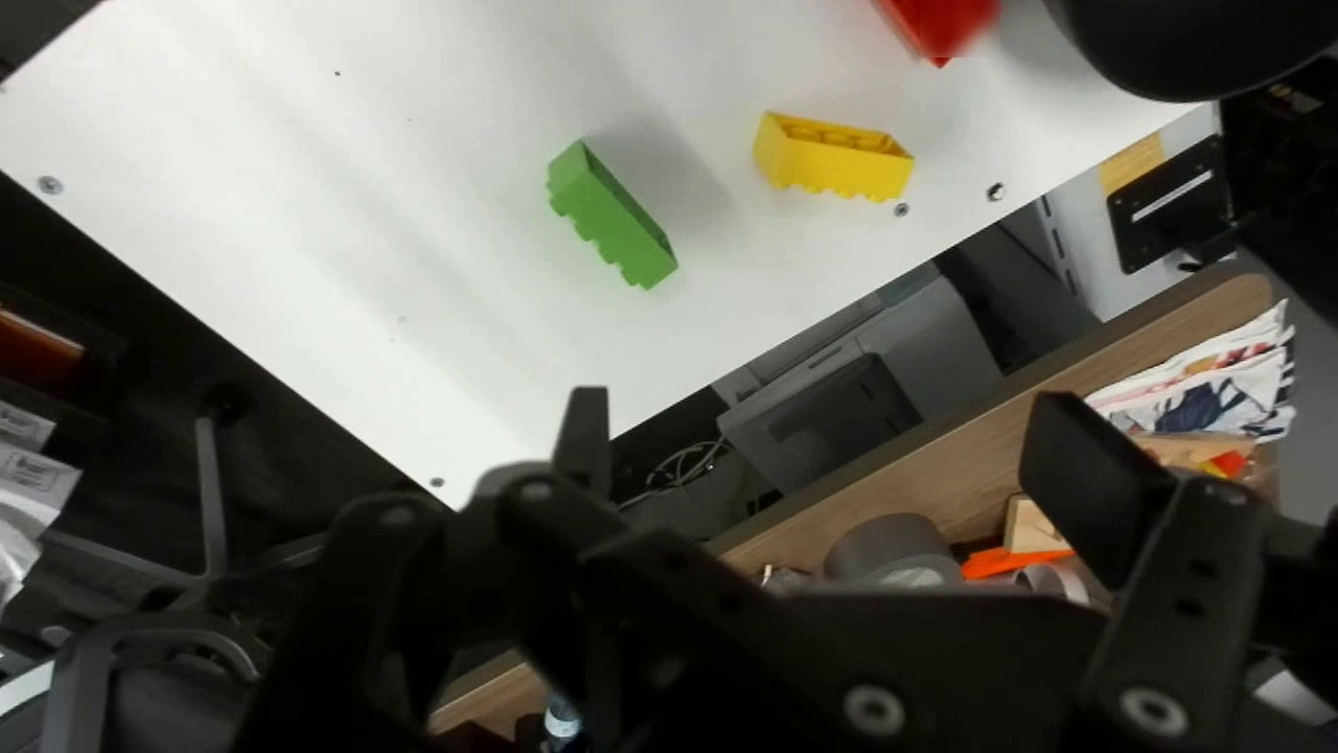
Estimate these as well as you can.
(1) In the real world, how long is the yellow block at (832, 160)? In metres, please. Format: JSON
Solution: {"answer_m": 0.070}
(2) Measure the green block at (612, 221) to the yellow block at (832, 160), straight line. In metres, please. Format: JSON
Solution: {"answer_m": 0.097}
